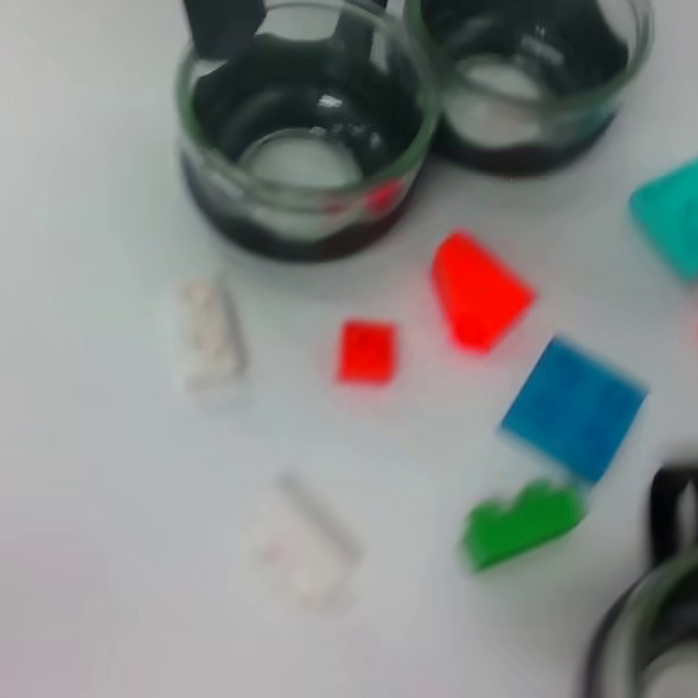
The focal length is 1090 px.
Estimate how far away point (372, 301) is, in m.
0.340
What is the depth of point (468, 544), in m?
0.302
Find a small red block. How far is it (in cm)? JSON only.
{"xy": [483, 294], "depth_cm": 33.1}
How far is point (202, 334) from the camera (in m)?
0.322
